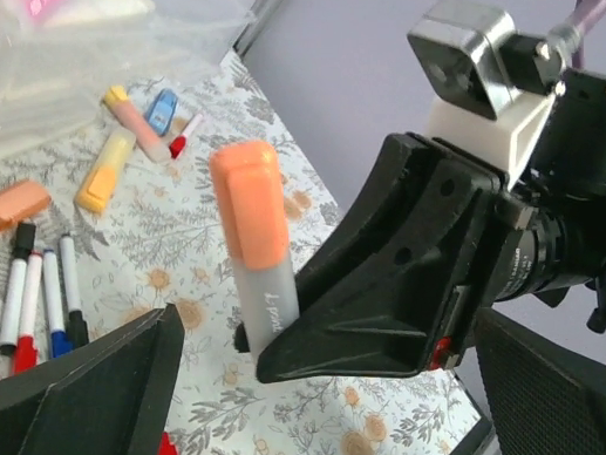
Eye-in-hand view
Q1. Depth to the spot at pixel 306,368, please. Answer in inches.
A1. 8.5

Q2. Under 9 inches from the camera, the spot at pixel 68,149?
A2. No.

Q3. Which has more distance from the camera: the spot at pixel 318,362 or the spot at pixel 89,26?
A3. spot at pixel 89,26

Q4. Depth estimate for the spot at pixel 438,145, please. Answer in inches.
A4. 9.1

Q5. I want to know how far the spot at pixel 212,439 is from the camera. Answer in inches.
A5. 15.0

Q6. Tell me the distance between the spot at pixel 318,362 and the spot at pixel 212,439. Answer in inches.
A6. 8.1

